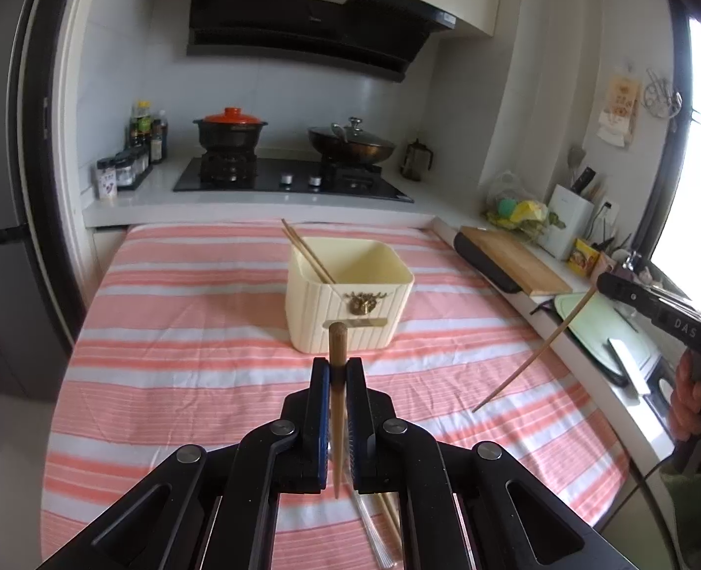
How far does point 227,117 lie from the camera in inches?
31.13

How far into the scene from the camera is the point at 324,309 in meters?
0.391

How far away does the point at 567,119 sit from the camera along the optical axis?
0.769 meters

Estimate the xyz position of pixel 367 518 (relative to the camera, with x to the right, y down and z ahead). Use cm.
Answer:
(2.2, 24.4, 25.0)

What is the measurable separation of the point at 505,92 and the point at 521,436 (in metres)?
1.065

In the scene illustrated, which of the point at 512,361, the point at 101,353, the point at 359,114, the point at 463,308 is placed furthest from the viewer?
the point at 359,114

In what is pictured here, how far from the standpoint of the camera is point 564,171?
896mm

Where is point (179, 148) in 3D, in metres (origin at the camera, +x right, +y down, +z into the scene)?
(-0.692, -0.565, 1.018)

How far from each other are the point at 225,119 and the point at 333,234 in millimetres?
511

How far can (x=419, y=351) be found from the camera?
48.6cm

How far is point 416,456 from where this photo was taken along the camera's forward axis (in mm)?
62

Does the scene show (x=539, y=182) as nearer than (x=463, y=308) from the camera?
No

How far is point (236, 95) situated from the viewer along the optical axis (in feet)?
3.248

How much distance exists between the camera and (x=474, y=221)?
3.231ft

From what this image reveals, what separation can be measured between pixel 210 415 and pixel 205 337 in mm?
130

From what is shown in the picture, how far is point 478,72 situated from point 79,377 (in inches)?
57.22

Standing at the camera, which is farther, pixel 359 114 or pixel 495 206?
pixel 359 114

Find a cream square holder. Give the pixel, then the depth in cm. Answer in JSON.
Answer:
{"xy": [316, 318], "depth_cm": 39.7}
